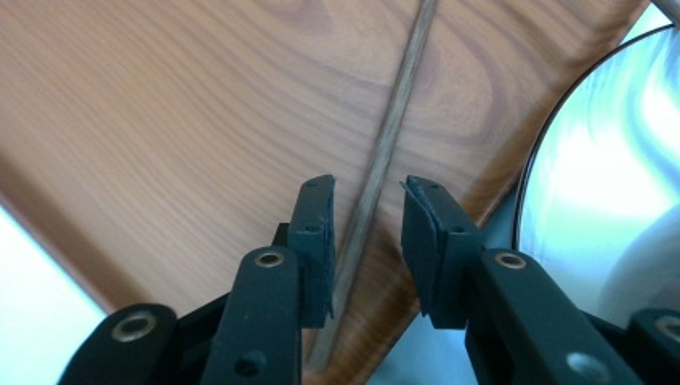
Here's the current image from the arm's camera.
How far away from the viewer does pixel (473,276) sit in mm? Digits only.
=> 70
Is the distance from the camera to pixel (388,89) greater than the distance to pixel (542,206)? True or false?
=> true
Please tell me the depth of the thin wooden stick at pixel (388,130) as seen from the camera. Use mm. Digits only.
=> 128
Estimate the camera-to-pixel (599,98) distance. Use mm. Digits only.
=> 114
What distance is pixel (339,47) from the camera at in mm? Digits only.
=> 135
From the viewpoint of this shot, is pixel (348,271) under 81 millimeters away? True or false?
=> false
